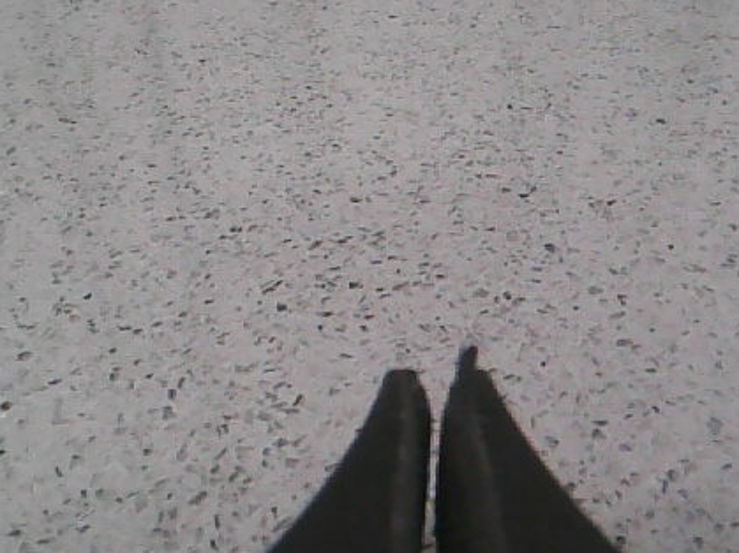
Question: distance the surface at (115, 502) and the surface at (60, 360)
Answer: 4.2 cm

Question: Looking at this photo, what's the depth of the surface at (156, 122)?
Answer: 27.5 cm

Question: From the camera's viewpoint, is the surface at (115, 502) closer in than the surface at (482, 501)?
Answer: No

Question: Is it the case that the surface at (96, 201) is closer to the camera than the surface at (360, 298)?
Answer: No

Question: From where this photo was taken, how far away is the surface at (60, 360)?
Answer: 19.7 cm

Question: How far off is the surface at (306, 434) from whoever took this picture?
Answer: 17.7 cm

